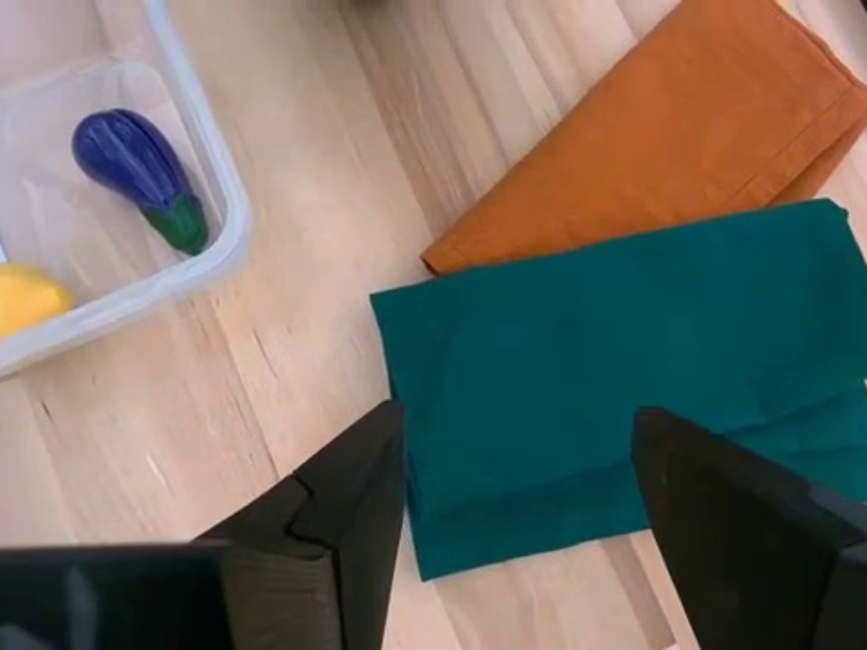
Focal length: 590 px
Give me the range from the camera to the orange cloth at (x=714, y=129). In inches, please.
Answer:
11.8 in
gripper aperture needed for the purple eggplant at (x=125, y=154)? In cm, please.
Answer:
3.0 cm
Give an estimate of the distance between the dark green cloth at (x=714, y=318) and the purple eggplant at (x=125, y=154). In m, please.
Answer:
0.276 m
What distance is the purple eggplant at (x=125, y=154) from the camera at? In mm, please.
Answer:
253 mm
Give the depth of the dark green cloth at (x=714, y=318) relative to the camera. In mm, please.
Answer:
278 mm
